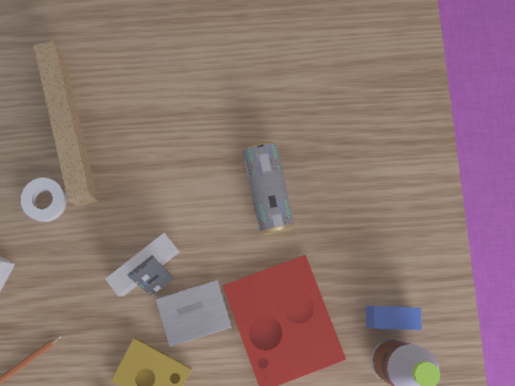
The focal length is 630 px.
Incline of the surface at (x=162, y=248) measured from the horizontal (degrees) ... 1
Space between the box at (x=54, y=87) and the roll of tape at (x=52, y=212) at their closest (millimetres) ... 13
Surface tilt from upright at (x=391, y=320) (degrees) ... 90
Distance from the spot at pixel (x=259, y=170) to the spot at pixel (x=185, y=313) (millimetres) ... 238
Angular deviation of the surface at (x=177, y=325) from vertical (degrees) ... 90
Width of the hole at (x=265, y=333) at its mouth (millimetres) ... 49
